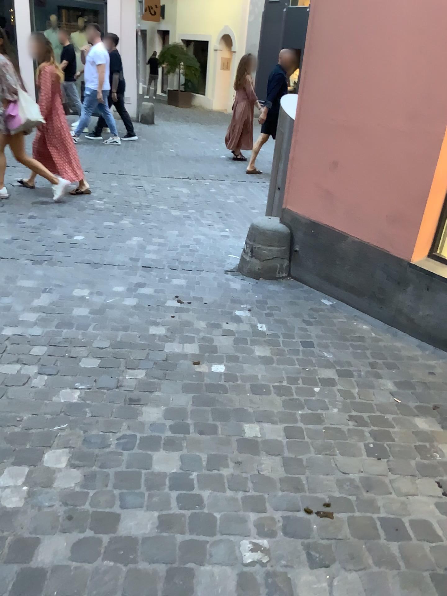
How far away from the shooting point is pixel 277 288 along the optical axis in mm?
3555

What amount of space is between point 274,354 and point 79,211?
3006 millimetres

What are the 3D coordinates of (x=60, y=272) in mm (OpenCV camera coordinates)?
(-1146, -135, 3488)

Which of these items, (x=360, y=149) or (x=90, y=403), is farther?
(x=360, y=149)

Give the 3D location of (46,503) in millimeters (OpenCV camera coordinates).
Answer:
(-561, 674, 1573)

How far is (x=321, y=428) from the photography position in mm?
2061

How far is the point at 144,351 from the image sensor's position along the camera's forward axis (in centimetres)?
255

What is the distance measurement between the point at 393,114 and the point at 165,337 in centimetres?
180

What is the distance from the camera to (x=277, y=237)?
3693 millimetres

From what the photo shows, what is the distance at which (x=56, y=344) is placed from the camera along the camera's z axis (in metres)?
2.54

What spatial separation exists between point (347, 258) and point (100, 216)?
257 cm

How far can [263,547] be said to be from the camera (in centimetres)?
148

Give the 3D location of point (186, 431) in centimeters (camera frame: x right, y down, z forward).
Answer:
(-15, 56, 199)

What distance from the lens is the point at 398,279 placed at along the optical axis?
295cm

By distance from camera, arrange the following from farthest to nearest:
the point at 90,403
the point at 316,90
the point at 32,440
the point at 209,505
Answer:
the point at 316,90 > the point at 90,403 > the point at 32,440 > the point at 209,505

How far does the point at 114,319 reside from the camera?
2875 mm

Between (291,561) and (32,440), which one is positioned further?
(32,440)

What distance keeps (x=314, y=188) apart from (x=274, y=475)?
220cm

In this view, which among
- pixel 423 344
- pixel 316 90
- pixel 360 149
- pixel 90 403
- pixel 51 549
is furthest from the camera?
pixel 316 90

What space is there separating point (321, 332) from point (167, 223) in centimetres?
234

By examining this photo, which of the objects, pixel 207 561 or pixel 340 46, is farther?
pixel 340 46

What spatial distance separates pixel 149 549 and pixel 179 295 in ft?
6.52

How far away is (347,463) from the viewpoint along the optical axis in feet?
6.12
